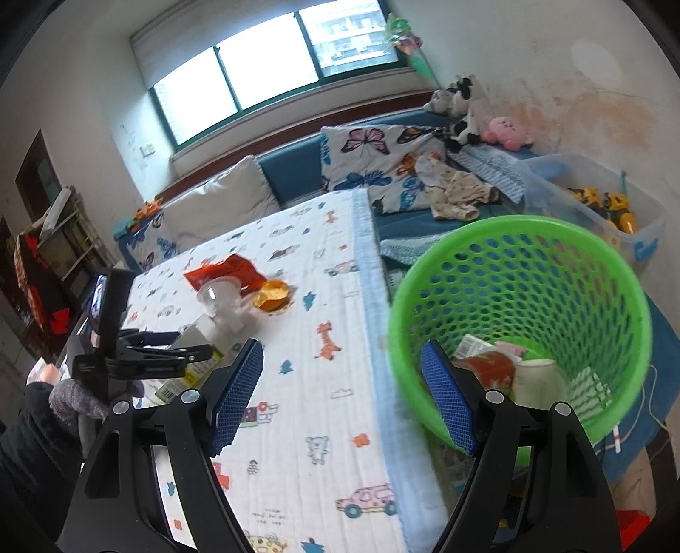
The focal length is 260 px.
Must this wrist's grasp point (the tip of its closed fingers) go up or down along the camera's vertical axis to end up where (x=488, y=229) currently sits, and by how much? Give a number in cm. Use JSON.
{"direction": "up", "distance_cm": 9.1}

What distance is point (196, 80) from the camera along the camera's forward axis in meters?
1.444

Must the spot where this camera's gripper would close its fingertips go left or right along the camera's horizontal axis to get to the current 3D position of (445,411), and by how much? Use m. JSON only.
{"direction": "right", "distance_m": 0.038}

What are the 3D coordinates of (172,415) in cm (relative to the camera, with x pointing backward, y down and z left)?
(-6.0, 4.4, 5.3)

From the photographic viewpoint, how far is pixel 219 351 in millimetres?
296

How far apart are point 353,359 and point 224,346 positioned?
0.574ft

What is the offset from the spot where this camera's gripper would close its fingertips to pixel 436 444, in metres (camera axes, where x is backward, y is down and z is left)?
(-0.034, 0.096, -0.072)

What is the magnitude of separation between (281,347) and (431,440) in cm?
19.0

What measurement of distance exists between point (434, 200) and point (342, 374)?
0.885 m

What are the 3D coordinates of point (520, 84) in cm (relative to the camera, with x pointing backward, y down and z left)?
(-64.1, -74.6, -70.0)

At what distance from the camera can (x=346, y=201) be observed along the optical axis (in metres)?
0.533

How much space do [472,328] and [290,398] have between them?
288 millimetres

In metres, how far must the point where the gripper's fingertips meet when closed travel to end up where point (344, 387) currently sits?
0.119

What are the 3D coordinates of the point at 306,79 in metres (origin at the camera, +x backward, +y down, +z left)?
(-1.598, -1.501, 0.277)

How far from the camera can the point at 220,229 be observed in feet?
3.835

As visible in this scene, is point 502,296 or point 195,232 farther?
point 195,232

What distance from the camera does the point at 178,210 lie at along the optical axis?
115.0 cm

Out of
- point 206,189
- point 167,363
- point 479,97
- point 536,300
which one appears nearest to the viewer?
point 167,363

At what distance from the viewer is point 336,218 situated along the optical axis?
0.487 meters

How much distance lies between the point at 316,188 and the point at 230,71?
1.419 m

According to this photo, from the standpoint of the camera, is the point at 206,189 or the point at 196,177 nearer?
the point at 206,189

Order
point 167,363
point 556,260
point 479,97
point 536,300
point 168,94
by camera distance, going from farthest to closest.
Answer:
1. point 168,94
2. point 479,97
3. point 536,300
4. point 556,260
5. point 167,363

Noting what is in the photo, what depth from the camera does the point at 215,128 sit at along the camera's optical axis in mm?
1707

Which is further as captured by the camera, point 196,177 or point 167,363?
point 196,177

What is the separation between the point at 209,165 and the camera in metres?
1.470

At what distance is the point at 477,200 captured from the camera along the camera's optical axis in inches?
34.94

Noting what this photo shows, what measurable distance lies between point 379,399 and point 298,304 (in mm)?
170
